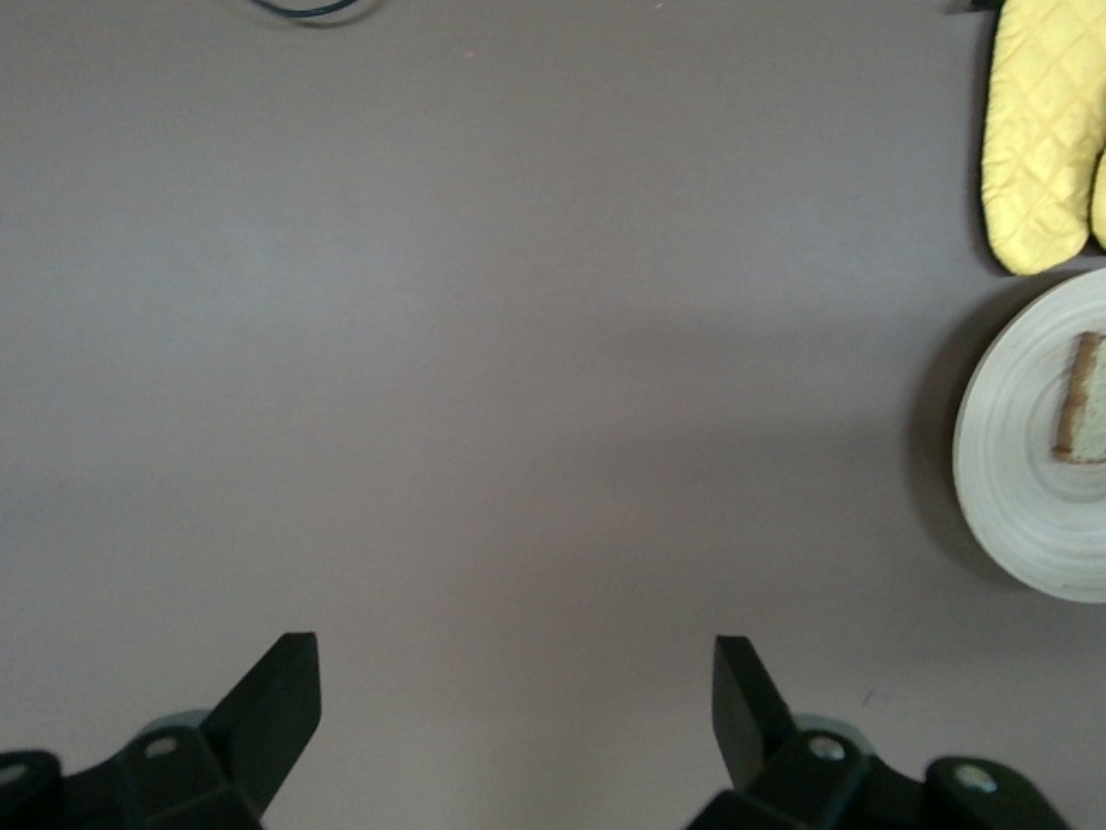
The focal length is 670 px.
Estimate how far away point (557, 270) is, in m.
0.559
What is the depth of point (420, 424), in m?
0.573
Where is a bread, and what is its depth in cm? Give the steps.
Location: (1080, 436)
Opposite edges: (1080, 343), (1080, 464)
Size in the image = 464 − 343 = 121 px
True size ≈ 10.9 cm
Depth = focal length × true size / size in the image = 670 × 10.9 / 121 = 60.4 cm
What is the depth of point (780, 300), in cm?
57.8
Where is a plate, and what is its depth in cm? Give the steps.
Location: (1034, 509)
Opposite edges: (1029, 305), (1029, 585)
Size in the image = 585 − 305 = 280 px
True size ≈ 25.5 cm
Depth = focal length × true size / size in the image = 670 × 25.5 / 280 = 61.0 cm
